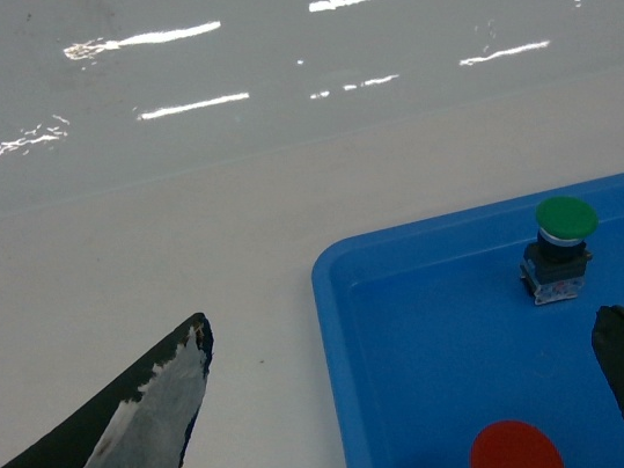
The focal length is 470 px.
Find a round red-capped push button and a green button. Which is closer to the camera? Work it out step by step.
Round red-capped push button: pixel (513, 456), depth ≈ 19.4 cm
Green button: pixel (565, 217), depth ≈ 29.6 cm
Compare the depths: 19.4 < 29.6
Answer: round red-capped push button
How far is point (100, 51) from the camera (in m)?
0.470
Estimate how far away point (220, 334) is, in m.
0.350
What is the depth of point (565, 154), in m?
0.471
